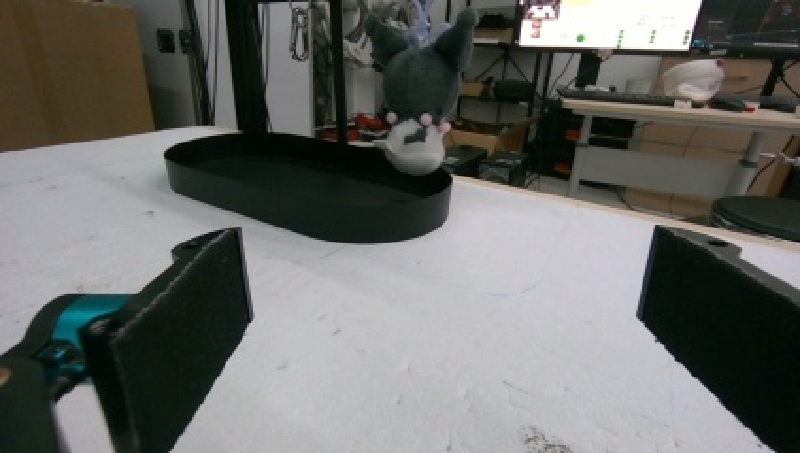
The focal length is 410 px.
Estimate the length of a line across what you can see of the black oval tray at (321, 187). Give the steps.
Physical size ≈ 25.3 cm
Edge pixels: (167, 163), (448, 210)
Size in pixels = √((448 − 167)² + (210 − 163)²) = 285 px
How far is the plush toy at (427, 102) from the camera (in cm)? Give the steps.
Physical size ≈ 10.8 cm
Edge pixels: (423, 42), (433, 170)
Size in pixels = √((433 − 423)² + (170 − 42)²) = 128 px
Depth = focal length × physical size ÷ size in pixels = 410 × 10.8 ÷ 128 = 34.6 cm
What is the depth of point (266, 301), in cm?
22.8
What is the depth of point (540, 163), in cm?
269.7
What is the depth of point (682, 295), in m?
0.08
